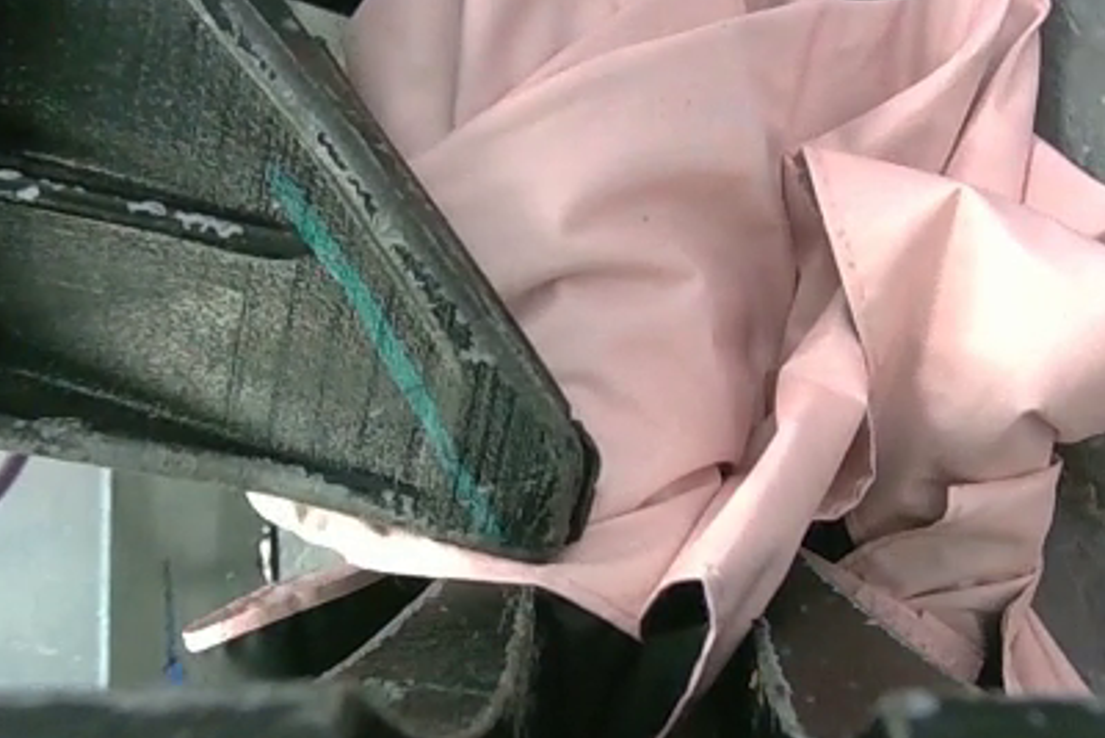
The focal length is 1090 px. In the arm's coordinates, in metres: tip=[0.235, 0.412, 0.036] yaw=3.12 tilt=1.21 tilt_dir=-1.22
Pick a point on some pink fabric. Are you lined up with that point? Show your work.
Pink fabric: pixel (763, 203)
Where the gripper would land if it went straight down: (648, 485)
Error right in the image ≈ 0.029 m
Error up in the image ≈ 0.031 m
Image right, in the arm's axes = (cos(yaw), sin(yaw)) = (cos(3.12), sin(3.12)) = (-1.000, 0.022)
Image up, in the arm's axes = (-sin(yaw), cos(yaw)) = (-0.022, -1.000)
Move = error right · image right + error up · image up = 0.029 · (-1.000, 0.022) + 0.031 · (-0.022, -1.000) = (-0.030, -0.030) m
Goal = tip + move = (0.235, 0.412) + (-0.030, -0.030) = (0.205, 0.382) m
Length of the move = √((-0.030)² + (-0.030)²) = 0.042 m
Lined up (within 0.02 m)? 0.042 ≥ 0.02, so no
